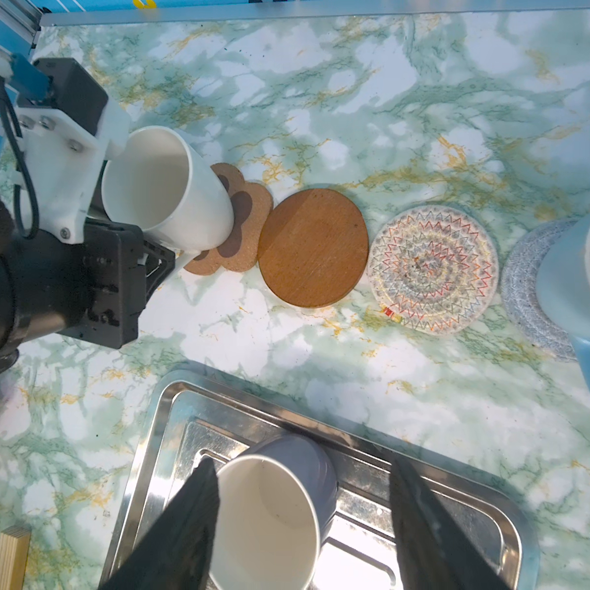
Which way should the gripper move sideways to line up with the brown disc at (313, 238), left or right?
right
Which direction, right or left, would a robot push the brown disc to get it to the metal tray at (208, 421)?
left
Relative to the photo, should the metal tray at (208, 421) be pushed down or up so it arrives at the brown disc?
up
